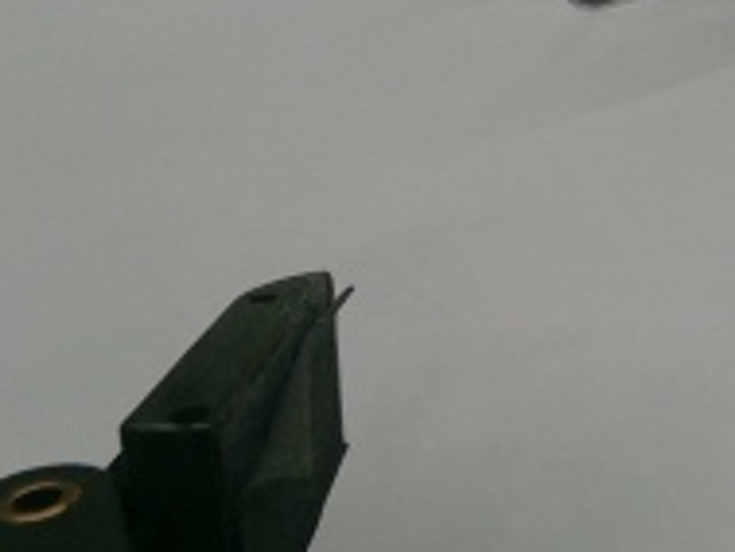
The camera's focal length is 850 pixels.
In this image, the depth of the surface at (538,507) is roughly 17 cm.
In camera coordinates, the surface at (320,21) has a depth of 28 cm.
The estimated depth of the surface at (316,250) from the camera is 21 cm.
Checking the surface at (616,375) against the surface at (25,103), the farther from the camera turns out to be the surface at (25,103).
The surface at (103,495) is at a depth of 7 cm.
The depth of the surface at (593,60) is 27 cm.
